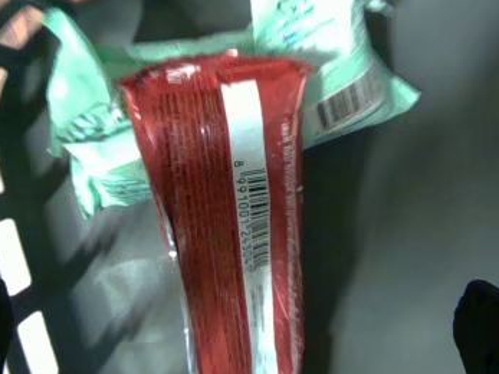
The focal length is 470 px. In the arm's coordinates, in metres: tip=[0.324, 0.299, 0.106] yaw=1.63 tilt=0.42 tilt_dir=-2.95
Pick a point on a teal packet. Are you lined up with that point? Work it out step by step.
Teal packet: at (307, 26)
Spot straight below the gripper: (232, 262)
Error right in the picture ≈ 0.021 m
Error up in the picture ≈ 0.066 m
Picture right, in the arm's axes = (cos(yaw), sin(yaw)) = (cos(1.63), sin(1.63)) = (-0.059, 0.998)
Picture up, in the arm's axes = (-sin(yaw), cos(yaw)) = (-0.998, -0.059)
Move = error right · picture right + error up · picture up = 0.021 · (-0.059, 0.998) + 0.066 · (-0.998, -0.059) = (-0.067, 0.017) m
New position = tip + move = (0.324, 0.299) + (-0.067, 0.017) = (0.257, 0.316) m
Length of the move = √((-0.067)² + 0.017²) = 0.069 m
Lined up (within 0.02 m)? 0.069 ≥ 0.02, so no
